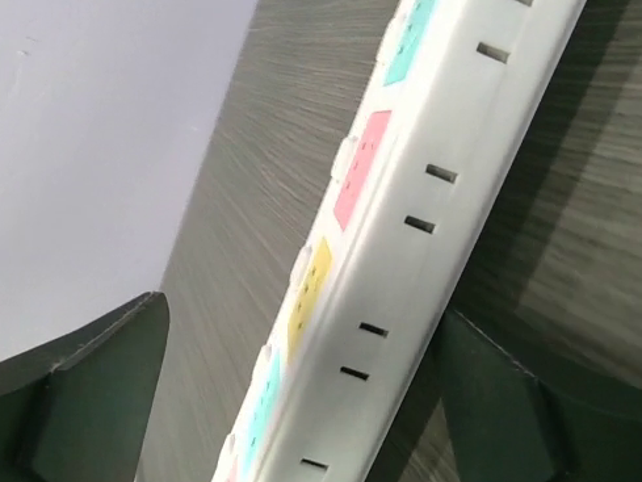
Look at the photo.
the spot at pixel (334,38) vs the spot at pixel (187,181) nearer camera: The spot at pixel (334,38)
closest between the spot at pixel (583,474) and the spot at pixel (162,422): The spot at pixel (583,474)
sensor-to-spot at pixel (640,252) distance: 11.8 cm
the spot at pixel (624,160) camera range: 12.7 cm
